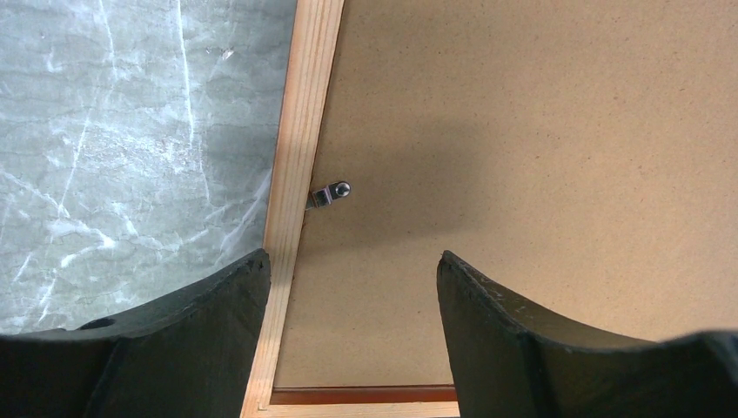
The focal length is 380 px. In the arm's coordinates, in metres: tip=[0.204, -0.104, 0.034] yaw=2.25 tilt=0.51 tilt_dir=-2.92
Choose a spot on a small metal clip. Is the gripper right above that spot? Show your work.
Small metal clip: at (337, 191)
Spot straight below the gripper: (342, 229)
Offset right in the picture ≈ -0.003 m
Offset up in the picture ≈ 0.019 m
Picture right, in the arm's axes = (cos(yaw), sin(yaw)) = (cos(2.25), sin(2.25)) = (-0.628, 0.778)
Picture up, in the arm's axes = (-sin(yaw), cos(yaw)) = (-0.778, -0.628)
Move = offset right * picture right + offset up * picture up = -0.003 * (-0.628, 0.778) + 0.019 * (-0.778, -0.628) = (-0.013, -0.014) m
Target = tip + move = (0.204, -0.104) + (-0.013, -0.014) = (0.191, -0.118) m
Length of the move = sqrt((-0.013)^2 + (-0.014)^2) = 0.019 m
Lined up (within 0.02 m)? 0.019 < 0.02, so yes
